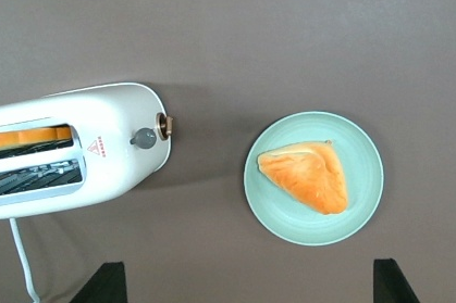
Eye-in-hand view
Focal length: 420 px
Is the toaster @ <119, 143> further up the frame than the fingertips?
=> Yes.
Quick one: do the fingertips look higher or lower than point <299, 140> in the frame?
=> Lower.
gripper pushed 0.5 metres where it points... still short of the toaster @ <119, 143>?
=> No
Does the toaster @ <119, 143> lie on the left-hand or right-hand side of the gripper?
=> Left.
